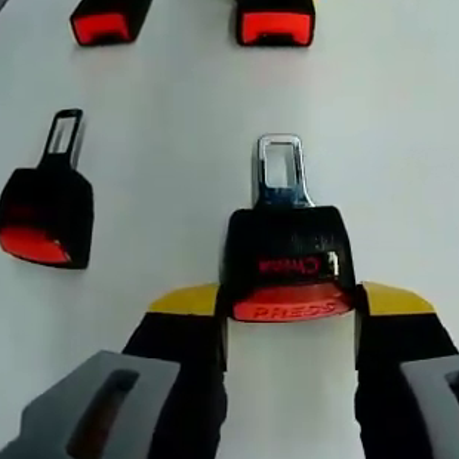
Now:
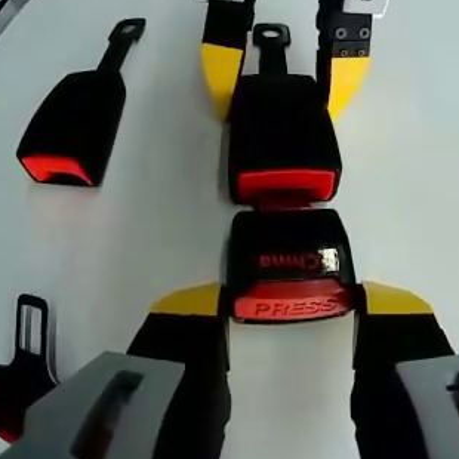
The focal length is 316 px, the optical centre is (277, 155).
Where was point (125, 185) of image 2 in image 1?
[154, 41]
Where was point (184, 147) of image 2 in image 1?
[200, 17]
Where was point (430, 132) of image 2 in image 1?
[391, 16]
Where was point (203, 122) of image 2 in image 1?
[217, 5]
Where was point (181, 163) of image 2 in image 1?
[198, 26]
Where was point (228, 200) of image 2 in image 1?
[233, 44]
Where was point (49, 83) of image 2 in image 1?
out of view
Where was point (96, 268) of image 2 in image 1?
[127, 92]
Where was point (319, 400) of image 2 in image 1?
[303, 178]
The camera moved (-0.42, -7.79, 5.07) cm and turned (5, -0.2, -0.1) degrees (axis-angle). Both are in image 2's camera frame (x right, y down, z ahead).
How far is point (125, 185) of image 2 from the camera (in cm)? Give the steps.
Match in image 1: (154, 41)
Lens distortion: too large to triangulate
Depth by eye ~ 15.3 cm
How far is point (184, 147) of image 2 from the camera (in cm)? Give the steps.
Match in image 1: (200, 17)
Lens distortion: too large to triangulate
Depth by eye ~ 16.8 cm
